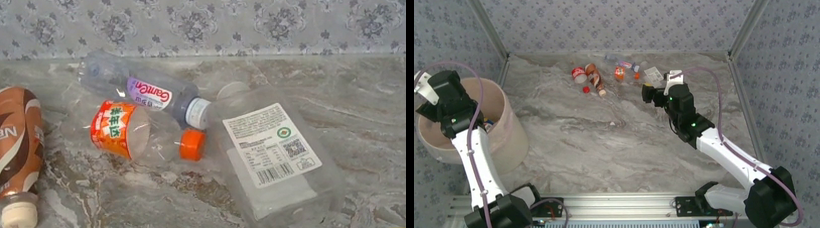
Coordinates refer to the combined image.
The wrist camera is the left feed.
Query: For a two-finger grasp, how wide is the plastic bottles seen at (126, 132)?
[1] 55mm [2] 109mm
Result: [1] 55mm
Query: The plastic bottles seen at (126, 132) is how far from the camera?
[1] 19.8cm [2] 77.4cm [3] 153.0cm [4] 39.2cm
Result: [4] 39.2cm
